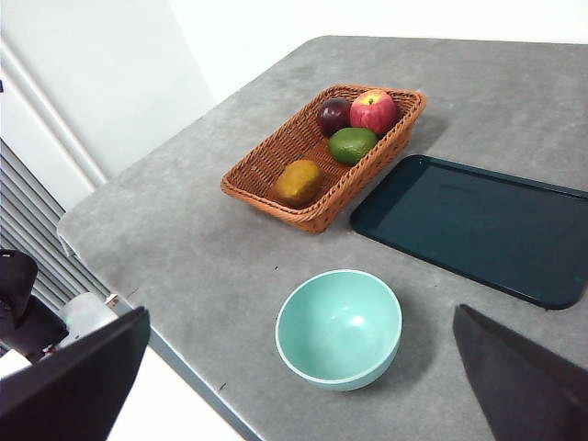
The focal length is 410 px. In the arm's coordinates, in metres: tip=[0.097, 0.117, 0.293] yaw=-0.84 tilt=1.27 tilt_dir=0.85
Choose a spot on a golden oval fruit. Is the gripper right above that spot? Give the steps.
Golden oval fruit: pixel (299, 183)
Spot straight below the gripper: below the picture
Offset right in the picture ≈ -0.076 m
Offset up in the picture ≈ 0.387 m
Picture right, in the arm's axes = (cos(yaw), sin(yaw)) = (cos(-0.84), sin(-0.84)) = (0.667, -0.745)
Picture up, in the arm's axes = (-sin(yaw), cos(yaw)) = (0.745, 0.667)
Move = offset right * picture right + offset up * picture up = -0.076 * (0.667, -0.745) + 0.387 * (0.745, 0.667) = (0.238, 0.315) m
Goal = tip + move = (0.097, 0.117) + (0.238, 0.315) = (0.335, 0.432) m
Distance to move = sqrt(0.238^2 + 0.315^2) = 0.395 m
Lined up (within 0.02 m)? 0.395 >= 0.02, so no
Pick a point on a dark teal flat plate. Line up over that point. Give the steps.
Dark teal flat plate: pixel (477, 226)
Spot straight below the gripper: below the picture
Offset right in the picture ≈ 0.123 m
Offset up in the picture ≈ 0.293 m
Picture right, in the arm's axes = (cos(yaw), sin(yaw)) = (cos(-0.84), sin(-0.84)) = (0.667, -0.745)
Picture up, in the arm's axes = (-sin(yaw), cos(yaw)) = (0.745, 0.667)
Move = offset right * picture right + offset up * picture up = 0.123 * (0.667, -0.745) + 0.293 * (0.745, 0.667) = (0.300, 0.104) m
Goal = tip + move = (0.097, 0.117) + (0.300, 0.104) = (0.397, 0.221) m
Distance to move = sqrt(0.300^2 + 0.104^2) = 0.318 m
Already lined up (within 0.02 m)? 0.318 >= 0.02, so no
